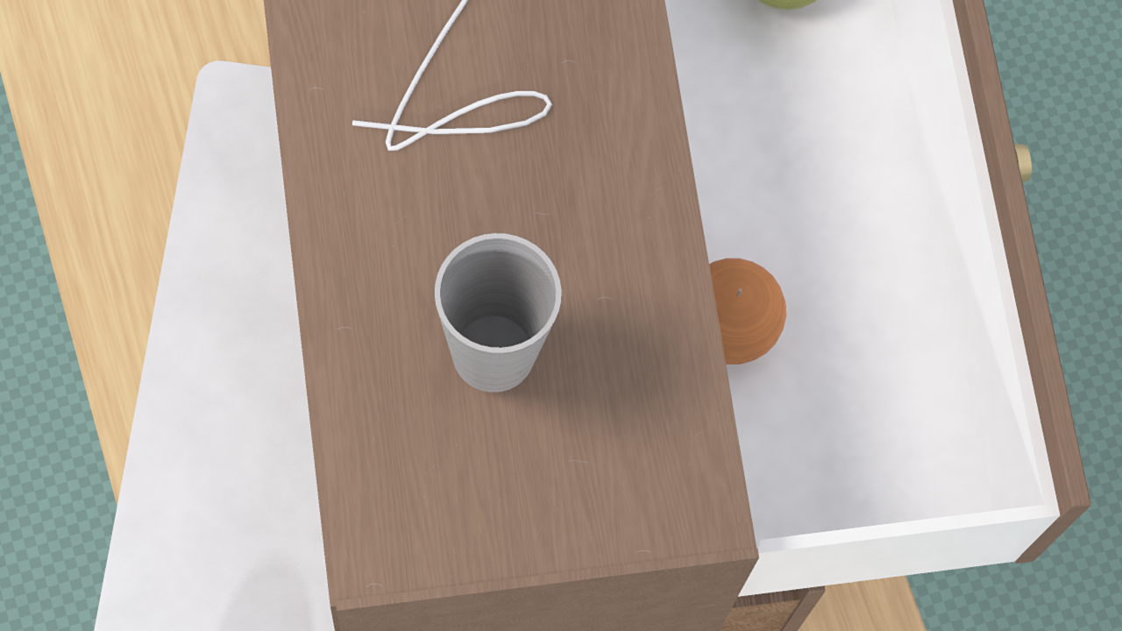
<question>How far from the surface at (856, 347) is the cup near (496, 308)? Roughly is fine.</question>
<answer>0.3m</answer>
<question>Need depth of the surface at (773, 625) from the camera. Roughly is fine.</question>
<answer>1.7m</answer>
<question>Could you tell me how far apart the surface at (619, 312) and the surface at (773, 625) really are? Roughly is fine.</question>
<answer>0.3m</answer>
<question>Depth reading at the surface at (707, 624)? Roughly is fine.</question>
<answer>1.6m</answer>
